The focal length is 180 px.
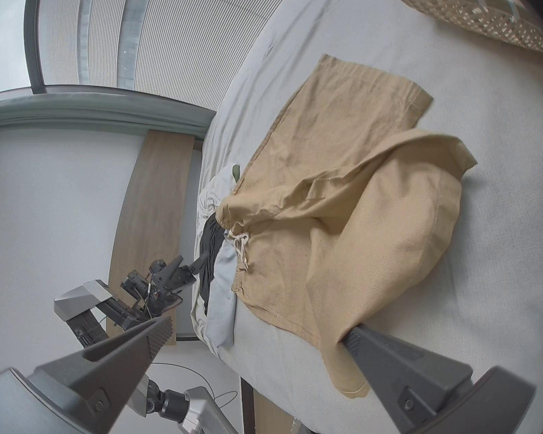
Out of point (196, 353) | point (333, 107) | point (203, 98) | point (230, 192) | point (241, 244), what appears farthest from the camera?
point (203, 98)

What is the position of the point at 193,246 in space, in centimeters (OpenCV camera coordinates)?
(-49.1, 18.1, 102.9)

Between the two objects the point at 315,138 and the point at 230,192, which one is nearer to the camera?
the point at 315,138

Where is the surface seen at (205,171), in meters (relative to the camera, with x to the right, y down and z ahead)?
(-0.384, -0.276, 0.989)

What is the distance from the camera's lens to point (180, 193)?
1092mm

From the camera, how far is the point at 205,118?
120.8 cm

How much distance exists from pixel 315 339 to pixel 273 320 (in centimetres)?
9.5

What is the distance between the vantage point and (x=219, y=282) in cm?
48.5

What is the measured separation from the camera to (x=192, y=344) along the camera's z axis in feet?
2.684

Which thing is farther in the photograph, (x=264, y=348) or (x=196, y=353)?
(x=196, y=353)

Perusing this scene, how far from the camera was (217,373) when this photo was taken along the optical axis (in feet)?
2.670

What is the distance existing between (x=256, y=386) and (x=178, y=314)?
760 millimetres

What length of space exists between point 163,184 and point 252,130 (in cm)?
87.2

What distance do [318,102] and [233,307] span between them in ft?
1.584

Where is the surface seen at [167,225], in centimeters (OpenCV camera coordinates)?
(-63.5, 4.3, 96.3)

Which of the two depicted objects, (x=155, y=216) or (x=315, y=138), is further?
(x=155, y=216)

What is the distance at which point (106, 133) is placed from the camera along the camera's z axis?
993 mm

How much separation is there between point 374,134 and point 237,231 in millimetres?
333

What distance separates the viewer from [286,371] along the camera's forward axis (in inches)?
8.99

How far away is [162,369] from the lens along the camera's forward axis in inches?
26.36

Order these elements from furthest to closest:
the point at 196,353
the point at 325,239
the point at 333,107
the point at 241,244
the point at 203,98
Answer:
the point at 203,98 → the point at 196,353 → the point at 241,244 → the point at 333,107 → the point at 325,239

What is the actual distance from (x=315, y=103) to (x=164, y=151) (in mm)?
1283

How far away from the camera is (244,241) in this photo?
1.280ft
